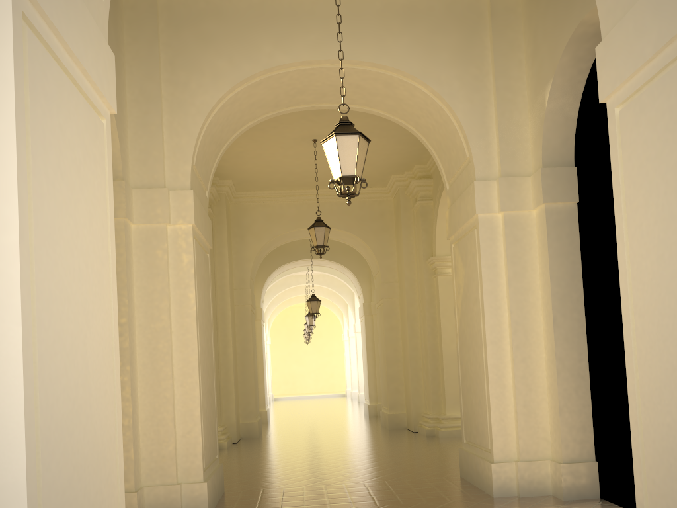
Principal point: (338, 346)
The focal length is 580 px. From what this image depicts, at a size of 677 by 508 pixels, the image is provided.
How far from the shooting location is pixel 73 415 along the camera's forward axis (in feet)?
10.3

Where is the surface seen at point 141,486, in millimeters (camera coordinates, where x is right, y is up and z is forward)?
(-2328, -1652, 6830)

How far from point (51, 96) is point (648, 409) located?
4.14 metres

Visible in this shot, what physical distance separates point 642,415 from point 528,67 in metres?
5.18

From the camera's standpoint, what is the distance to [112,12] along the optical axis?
663cm

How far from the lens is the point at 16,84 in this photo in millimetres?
2660

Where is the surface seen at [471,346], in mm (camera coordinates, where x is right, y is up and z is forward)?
(1829, 2, 7948)

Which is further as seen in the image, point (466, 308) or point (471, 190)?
point (466, 308)

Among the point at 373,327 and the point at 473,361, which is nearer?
the point at 473,361

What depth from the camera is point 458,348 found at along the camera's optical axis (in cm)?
862

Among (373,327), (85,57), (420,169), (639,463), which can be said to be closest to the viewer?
(85,57)

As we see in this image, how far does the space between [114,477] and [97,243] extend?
1.50 meters

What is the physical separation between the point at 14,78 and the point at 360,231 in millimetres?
13569

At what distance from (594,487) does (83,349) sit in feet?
19.6

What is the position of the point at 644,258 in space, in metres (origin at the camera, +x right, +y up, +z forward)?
(2.08, 0.59, 3.92)

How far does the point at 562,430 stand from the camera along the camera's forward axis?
22.7ft

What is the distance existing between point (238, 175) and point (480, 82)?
8059 mm

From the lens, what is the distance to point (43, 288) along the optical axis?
283 centimetres

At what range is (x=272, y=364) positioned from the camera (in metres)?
42.1

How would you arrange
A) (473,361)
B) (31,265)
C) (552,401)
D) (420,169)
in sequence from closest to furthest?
1. (31,265)
2. (552,401)
3. (473,361)
4. (420,169)

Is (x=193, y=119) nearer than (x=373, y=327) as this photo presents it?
Yes

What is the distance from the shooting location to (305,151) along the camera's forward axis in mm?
12948

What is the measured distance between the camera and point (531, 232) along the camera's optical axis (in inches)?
288
